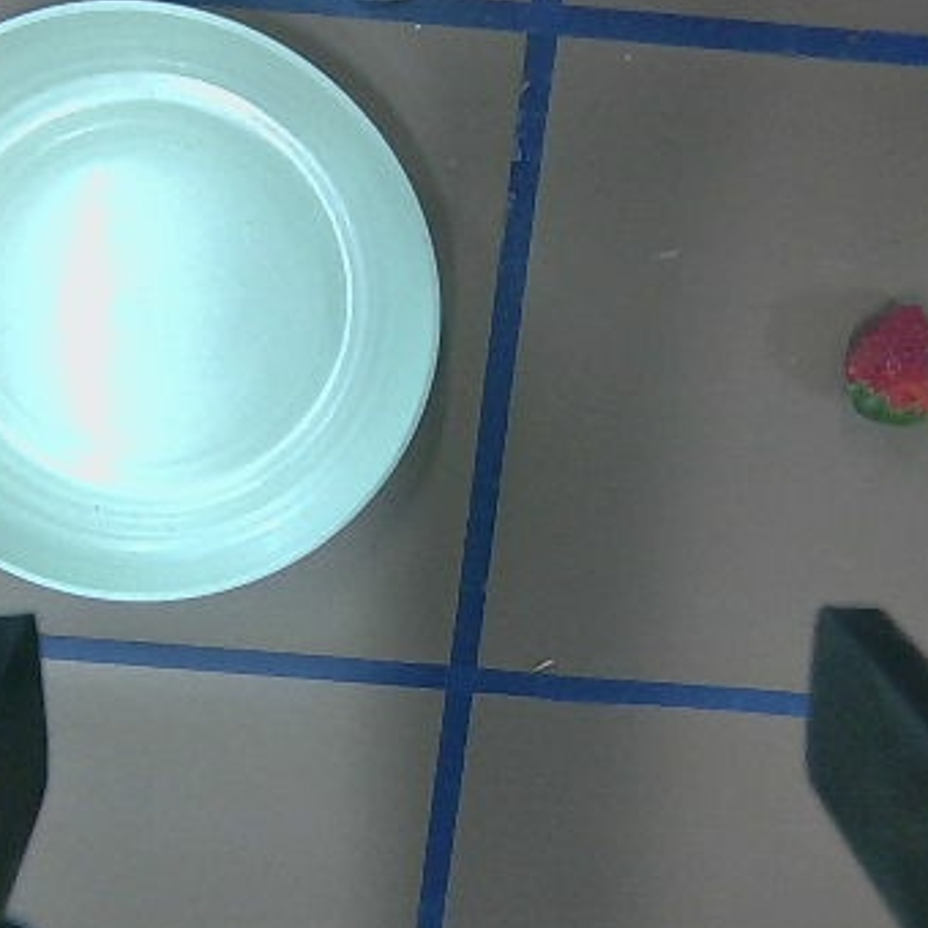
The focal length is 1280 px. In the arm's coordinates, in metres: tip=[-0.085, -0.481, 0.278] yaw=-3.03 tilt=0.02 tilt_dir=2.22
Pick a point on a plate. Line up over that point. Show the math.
Plate: pixel (132, 274)
Spot straight below the gripper: (377, 266)
Error right in the image: about -0.082 m
Error up in the image: about -0.003 m
Image right, in the arm's axes = (cos(yaw), sin(yaw)) = (cos(-3.03), sin(-3.03)) = (-0.994, -0.111)
Image up, in the arm's axes = (-sin(yaw), cos(yaw)) = (0.111, -0.994)
Move = error right * image right + error up * image up = -0.082 * (-0.994, -0.111) + (-0.003) * (0.111, -0.994) = (0.081, 0.012) m
Goal = tip + move = (-0.085, -0.481) + (0.081, 0.012) = (-0.004, -0.469) m
Distance to move = sqrt(0.081^2 + 0.012^2) = 0.082 m
Already lined up (within 0.02 m)? 0.082 >= 0.02, so no
